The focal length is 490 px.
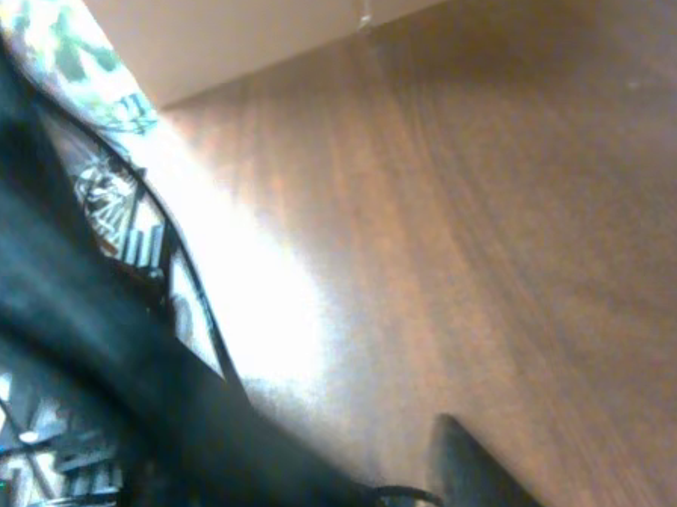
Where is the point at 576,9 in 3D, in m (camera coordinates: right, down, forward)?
(0.331, -0.339, 0.674)

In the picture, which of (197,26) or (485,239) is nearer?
(485,239)

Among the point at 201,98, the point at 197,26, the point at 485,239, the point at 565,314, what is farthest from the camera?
the point at 201,98

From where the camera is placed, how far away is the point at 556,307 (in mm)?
390

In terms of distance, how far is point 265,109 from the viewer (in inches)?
29.72

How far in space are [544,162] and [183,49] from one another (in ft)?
2.014

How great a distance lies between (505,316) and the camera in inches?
15.73

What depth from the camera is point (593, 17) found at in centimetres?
65.1

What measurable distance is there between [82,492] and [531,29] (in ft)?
2.439

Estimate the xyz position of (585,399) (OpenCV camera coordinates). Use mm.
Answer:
(173, 102, 338)

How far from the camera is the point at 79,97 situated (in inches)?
100.71

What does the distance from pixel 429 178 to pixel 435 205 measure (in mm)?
43

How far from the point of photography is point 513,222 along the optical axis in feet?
1.510

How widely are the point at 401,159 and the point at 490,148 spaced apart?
10.0cm

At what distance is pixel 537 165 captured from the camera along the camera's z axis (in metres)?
0.500

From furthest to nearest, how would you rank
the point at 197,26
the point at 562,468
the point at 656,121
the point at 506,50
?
the point at 197,26
the point at 506,50
the point at 656,121
the point at 562,468

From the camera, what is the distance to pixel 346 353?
423 mm

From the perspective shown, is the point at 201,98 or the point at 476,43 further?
the point at 201,98

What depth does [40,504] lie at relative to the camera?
1.242 ft

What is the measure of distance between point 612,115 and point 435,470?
413mm

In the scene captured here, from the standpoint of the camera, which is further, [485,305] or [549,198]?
[549,198]

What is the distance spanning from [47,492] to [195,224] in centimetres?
32.4

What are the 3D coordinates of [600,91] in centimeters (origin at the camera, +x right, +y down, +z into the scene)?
(29.6, -18.3, 54.7)
